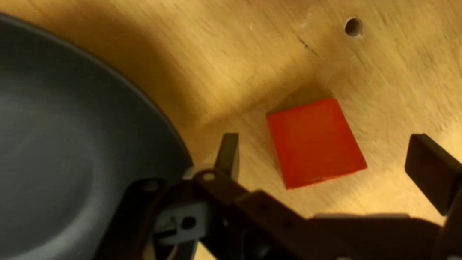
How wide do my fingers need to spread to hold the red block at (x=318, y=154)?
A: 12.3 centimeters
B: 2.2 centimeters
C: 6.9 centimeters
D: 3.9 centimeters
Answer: D
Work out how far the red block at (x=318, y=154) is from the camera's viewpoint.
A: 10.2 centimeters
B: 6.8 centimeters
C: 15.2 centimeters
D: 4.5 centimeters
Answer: C
